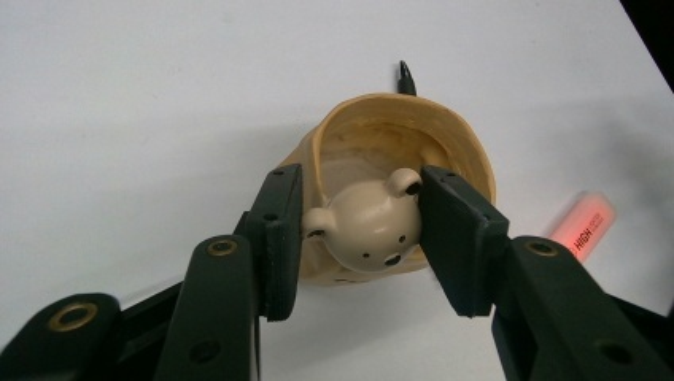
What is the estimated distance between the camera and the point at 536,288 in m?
0.062

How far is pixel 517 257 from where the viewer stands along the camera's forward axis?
0.234 ft

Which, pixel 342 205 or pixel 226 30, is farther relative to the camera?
pixel 226 30

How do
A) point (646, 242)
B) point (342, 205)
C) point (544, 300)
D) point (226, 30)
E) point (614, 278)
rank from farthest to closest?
point (646, 242)
point (614, 278)
point (226, 30)
point (342, 205)
point (544, 300)

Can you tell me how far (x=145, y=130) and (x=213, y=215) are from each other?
5.8 centimetres

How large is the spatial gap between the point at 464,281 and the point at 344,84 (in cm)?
17.4

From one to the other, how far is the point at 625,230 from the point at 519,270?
269 mm

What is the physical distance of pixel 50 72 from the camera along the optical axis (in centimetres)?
17.7

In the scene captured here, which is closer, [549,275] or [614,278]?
[549,275]

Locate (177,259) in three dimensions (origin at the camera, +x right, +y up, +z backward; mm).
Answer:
(-77, -33, -166)

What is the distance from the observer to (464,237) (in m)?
0.082

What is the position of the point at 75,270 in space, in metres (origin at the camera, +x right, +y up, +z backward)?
(-0.117, -0.036, -0.153)

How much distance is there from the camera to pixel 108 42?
0.627 feet

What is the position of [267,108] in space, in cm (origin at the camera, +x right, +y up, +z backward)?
(-4.1, 4.9, -20.6)

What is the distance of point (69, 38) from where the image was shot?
0.607 ft

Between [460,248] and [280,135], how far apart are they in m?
0.143

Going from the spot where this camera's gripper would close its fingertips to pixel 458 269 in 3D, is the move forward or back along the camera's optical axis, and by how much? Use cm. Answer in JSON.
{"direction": "back", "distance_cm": 2.6}

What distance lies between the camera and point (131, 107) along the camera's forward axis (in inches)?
7.20

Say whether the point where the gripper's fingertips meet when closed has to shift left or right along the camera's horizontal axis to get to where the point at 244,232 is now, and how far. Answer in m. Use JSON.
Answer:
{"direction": "left", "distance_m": 0.032}

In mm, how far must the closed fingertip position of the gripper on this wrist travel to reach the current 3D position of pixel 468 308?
45

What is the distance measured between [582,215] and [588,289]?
219mm

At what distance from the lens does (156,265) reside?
0.163 m

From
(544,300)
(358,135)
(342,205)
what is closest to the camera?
(544,300)

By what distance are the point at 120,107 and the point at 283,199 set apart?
0.146 metres

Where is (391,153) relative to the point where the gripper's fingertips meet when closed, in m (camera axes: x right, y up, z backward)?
(0.017, 0.020, -0.056)

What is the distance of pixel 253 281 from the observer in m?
0.067

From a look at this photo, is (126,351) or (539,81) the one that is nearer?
(126,351)
